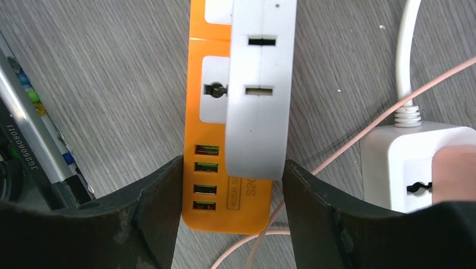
Calling sorted(objects, key=lambda o: o.y) on pixel coordinates with y pointing down, which is last, the white plug adapter near [399, 149] or the orange power strip near [227, 201]?
the orange power strip
Suppose the white plug adapter near [399, 149] and the orange power strip near [227, 201] trade spots. Would the white plug adapter near [399, 149] then be the one farther left in the image?
yes
Looking from the camera, on which side of the orange power strip near [227, 201] would you find the white plug adapter near [399, 149], right or left?
right
